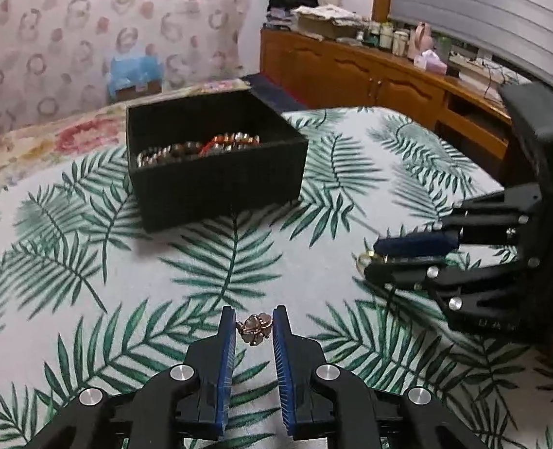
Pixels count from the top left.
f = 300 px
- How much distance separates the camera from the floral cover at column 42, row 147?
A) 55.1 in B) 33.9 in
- B
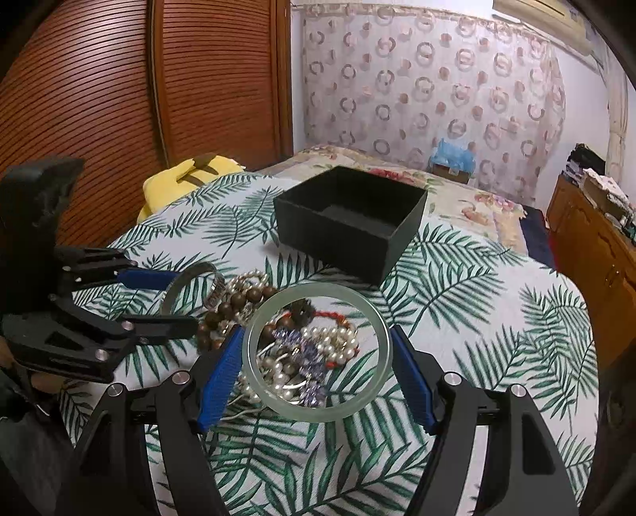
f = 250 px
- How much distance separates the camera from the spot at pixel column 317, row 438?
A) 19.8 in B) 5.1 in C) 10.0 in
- B
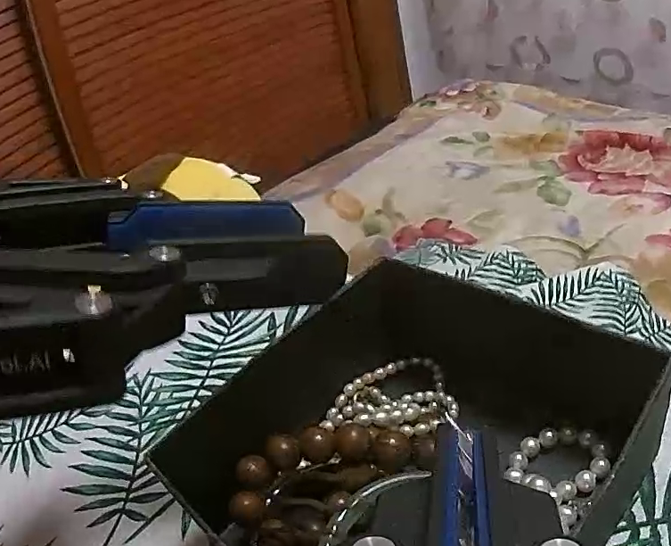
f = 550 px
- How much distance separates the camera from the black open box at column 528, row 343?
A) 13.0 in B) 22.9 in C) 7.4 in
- C
